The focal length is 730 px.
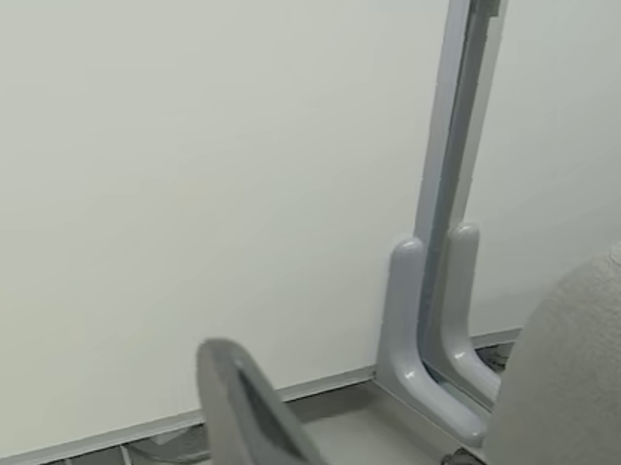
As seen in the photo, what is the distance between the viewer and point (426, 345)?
965 millimetres

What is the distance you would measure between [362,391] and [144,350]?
0.374 metres

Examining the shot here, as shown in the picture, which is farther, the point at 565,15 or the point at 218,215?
the point at 565,15

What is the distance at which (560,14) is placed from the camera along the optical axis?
0.871m

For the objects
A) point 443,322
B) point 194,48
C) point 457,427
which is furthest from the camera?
point 443,322

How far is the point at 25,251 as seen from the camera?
2.041 feet

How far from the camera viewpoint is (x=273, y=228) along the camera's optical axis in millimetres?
765

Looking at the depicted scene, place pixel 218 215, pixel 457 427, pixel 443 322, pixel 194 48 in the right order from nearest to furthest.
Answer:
pixel 194 48 < pixel 218 215 < pixel 457 427 < pixel 443 322

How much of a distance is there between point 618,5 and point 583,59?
0.062m

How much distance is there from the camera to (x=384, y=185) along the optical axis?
824 mm

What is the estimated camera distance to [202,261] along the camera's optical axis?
732mm

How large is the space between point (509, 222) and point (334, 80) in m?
0.325

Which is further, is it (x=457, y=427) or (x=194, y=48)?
(x=457, y=427)

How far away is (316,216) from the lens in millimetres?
789

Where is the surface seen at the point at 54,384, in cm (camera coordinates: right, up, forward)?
(-24.9, -15.1, 68.6)

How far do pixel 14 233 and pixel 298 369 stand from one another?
0.383m

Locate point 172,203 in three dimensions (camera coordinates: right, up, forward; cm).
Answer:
(-12.7, 2.9, 68.9)

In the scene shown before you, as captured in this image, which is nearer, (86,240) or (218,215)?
(86,240)

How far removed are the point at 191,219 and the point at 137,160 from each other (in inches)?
3.40

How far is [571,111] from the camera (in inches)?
36.83

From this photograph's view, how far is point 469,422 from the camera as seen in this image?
2.777 feet

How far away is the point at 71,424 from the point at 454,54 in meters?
0.536

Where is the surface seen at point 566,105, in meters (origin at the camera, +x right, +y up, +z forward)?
(0.268, 0.135, 0.929)
